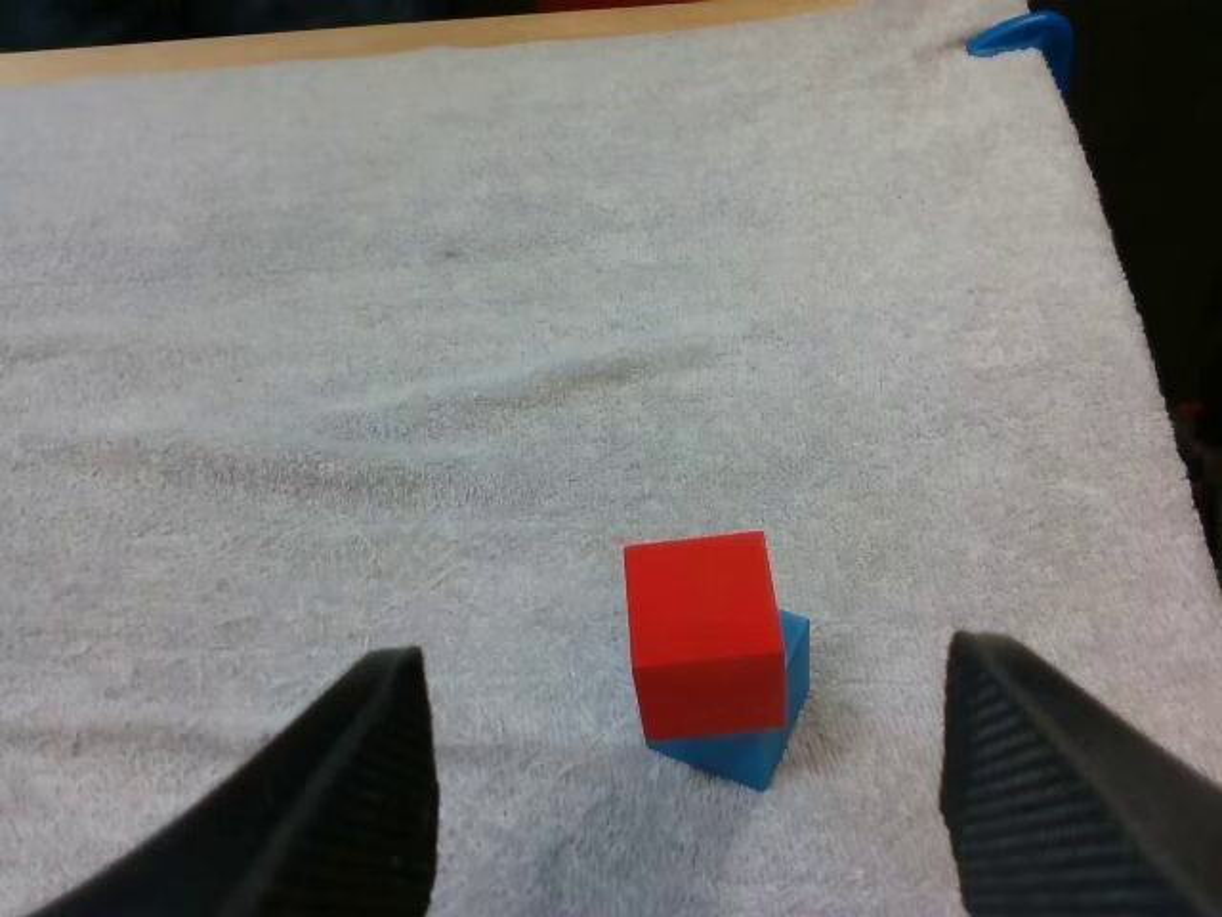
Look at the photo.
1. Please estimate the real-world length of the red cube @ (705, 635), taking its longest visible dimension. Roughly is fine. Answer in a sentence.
At its longest, the red cube @ (705, 635) measures roughly 5 centimeters.
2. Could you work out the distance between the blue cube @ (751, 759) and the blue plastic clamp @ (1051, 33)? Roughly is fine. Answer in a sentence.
The segment joining the blue cube @ (751, 759) and the blue plastic clamp @ (1051, 33) has a length of 45 centimeters.
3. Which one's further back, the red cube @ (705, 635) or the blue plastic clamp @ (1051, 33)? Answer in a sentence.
Between the red cube @ (705, 635) and the blue plastic clamp @ (1051, 33), the more distant from the lens is the blue plastic clamp.
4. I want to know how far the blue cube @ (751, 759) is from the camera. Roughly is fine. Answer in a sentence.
The blue cube @ (751, 759) appears at a camera distance of 33 centimeters.
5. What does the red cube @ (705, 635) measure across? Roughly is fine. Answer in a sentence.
The breadth of the red cube @ (705, 635) is about 4 centimeters.
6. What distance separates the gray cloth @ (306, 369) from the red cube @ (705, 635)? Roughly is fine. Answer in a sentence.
The real-world distance between the gray cloth @ (306, 369) and the red cube @ (705, 635) is approximately 26 centimeters.
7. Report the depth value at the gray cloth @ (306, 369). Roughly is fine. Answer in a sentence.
The z-distance from the camera to the gray cloth @ (306, 369) is 49 centimeters.
